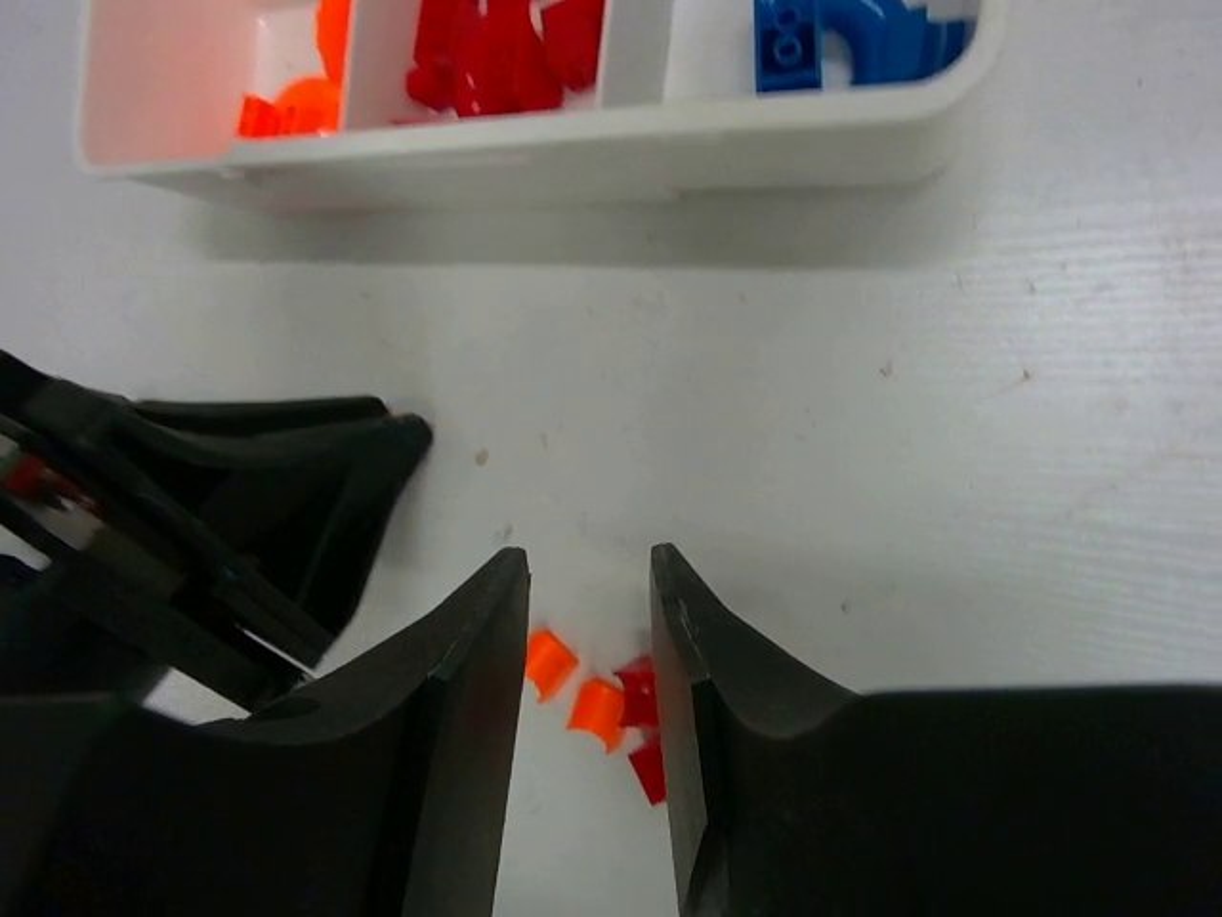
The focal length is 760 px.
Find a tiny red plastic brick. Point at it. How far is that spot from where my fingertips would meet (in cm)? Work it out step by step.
Where the fingertips would meet: pixel (588, 561), depth ≈ 14.9 cm
Tiny red plastic brick: pixel (646, 759), depth ≈ 21.4 cm
Forward = object depth − fingertip depth = 21.4 − 14.9 = 6.5 cm
Right of the fingertips ≈ 1.4 cm
Down from the fingertips ≈ 6.5 cm
Distance = √(forward² + right² + down²) = √(6.5² + 1.4² + 6.5²) = 9.3 cm
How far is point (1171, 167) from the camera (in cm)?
17.1
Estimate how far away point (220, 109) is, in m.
0.288
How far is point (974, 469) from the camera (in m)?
0.188
